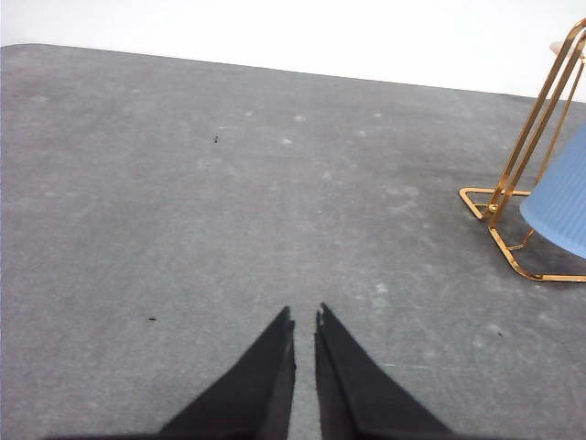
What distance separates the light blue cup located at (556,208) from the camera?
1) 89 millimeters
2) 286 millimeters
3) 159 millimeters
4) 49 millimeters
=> 2) 286 millimeters
